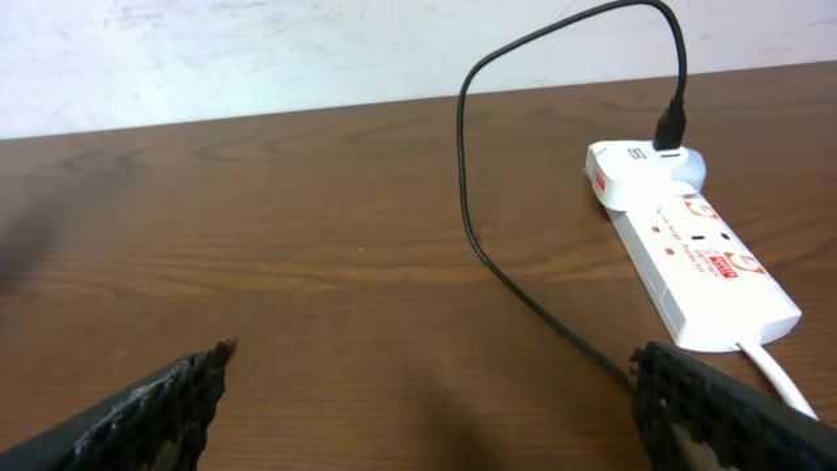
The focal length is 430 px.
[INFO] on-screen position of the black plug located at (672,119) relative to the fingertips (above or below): above
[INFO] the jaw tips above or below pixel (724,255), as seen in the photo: below
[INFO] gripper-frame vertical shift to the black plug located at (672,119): up 2 cm
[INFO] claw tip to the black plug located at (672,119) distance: 28 cm
